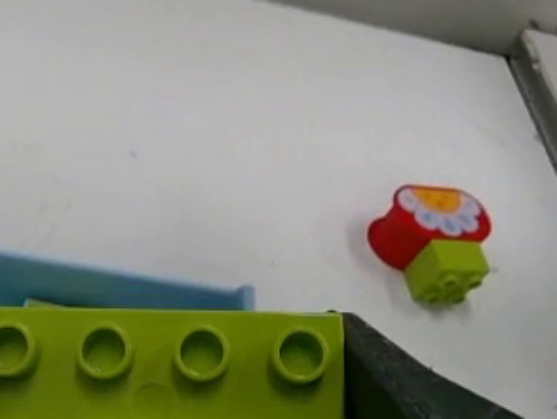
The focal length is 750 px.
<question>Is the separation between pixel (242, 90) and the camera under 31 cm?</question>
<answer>No</answer>
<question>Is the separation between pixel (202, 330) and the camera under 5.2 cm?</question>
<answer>No</answer>
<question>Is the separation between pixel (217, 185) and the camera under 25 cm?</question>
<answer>No</answer>
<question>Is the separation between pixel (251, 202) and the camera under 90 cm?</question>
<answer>Yes</answer>
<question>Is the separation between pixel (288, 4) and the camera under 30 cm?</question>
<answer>No</answer>
